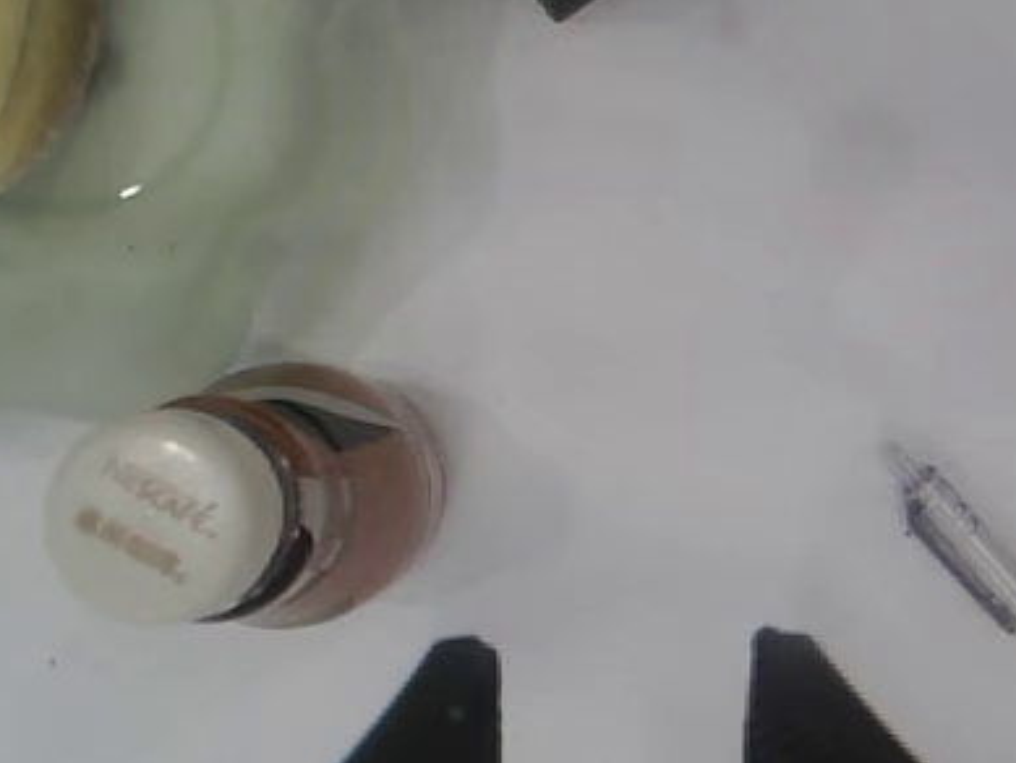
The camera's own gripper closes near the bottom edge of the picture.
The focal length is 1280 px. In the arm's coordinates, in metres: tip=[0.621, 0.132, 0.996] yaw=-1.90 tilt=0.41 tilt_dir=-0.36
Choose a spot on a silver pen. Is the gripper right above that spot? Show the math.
Silver pen: pixel (941, 518)
Going straight down, the gripper lands at: (595, 541)
Gap right in the image ≈ 0.093 m
Gap up in the image ≈ 0.006 m
Image right, in the arm's axes = (cos(yaw), sin(yaw)) = (cos(-1.90), sin(-1.90)) = (-0.323, -0.946)
Image up, in the arm's axes = (-sin(yaw), cos(yaw)) = (0.946, -0.323)
Move = gap right · image right + gap up · image up = 0.093 · (-0.323, -0.946) + 0.006 · (0.946, -0.323) = (-0.024, -0.090) m
Target = tip + move = (0.621, 0.132) + (-0.024, -0.090) = (0.597, 0.042) m
Length of the move = √((-0.024)² + (-0.090)²) = 0.093 m
Lined up (within 0.02 m)? 0.093 ≥ 0.02, so no
